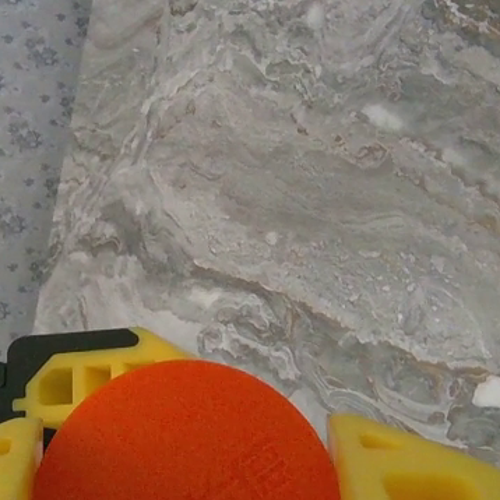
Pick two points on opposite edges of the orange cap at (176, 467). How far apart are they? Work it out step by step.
True span ≈ 4.0 cm
Edges: (39, 467), (333, 467)
Apparent span = 333 − 39 = 294 px
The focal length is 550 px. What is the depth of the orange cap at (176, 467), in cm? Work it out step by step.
Distance = focal length × true span ÷ apparent span = 550 × 4.0 ÷ 294 = 7.5 cm
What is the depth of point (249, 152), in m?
0.442
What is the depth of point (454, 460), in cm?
7.3
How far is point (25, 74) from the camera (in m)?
0.719
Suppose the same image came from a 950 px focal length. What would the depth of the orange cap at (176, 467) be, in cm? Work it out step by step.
Distance = focal length × true span ÷ apparent span = 950 × 4.0 ÷ 294 = 12.9 cm
